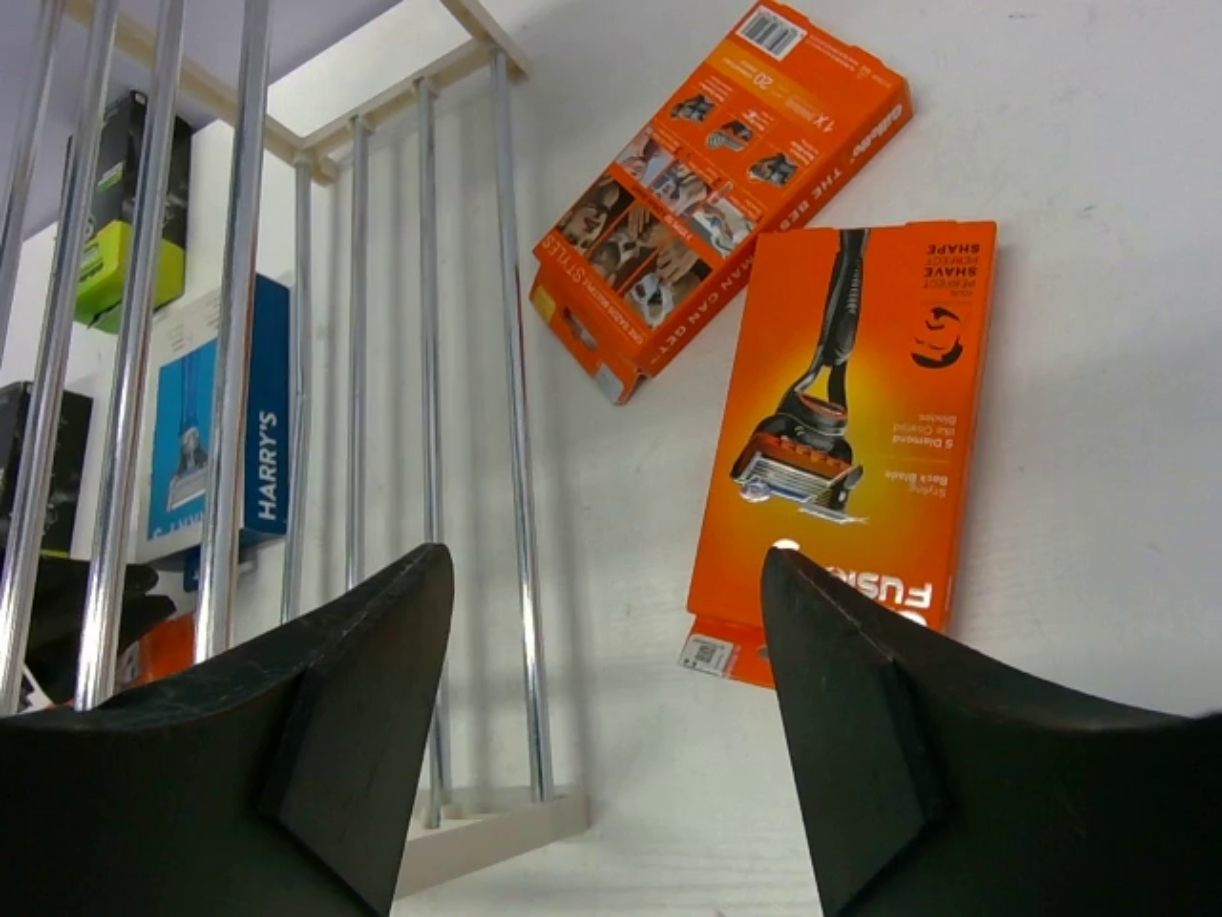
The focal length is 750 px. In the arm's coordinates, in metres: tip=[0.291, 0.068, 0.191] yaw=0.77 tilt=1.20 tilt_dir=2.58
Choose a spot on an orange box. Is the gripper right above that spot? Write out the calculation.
Orange box: pixel (787, 109)
Going straight down, the gripper lands at: (834, 607)
Gap right in the picture: about 0.001 m
Gap up in the picture: about 0.224 m
Picture right, in the arm's axes = (cos(yaw), sin(yaw)) = (cos(0.77), sin(0.77)) = (0.718, 0.696)
Picture up, in the arm's axes = (-sin(yaw), cos(yaw)) = (-0.696, 0.718)
Move = gap right * picture right + gap up * picture up = 0.001 * (0.718, 0.696) + 0.224 * (-0.696, 0.718) = (-0.155, 0.162) m
New position = tip + move = (0.291, 0.068) + (-0.155, 0.162) = (0.136, 0.230) m
Length of the move = sqrt((-0.155)^2 + 0.162^2) = 0.224 m
Lined up (within 0.02 m)? 0.224 >= 0.02, so no
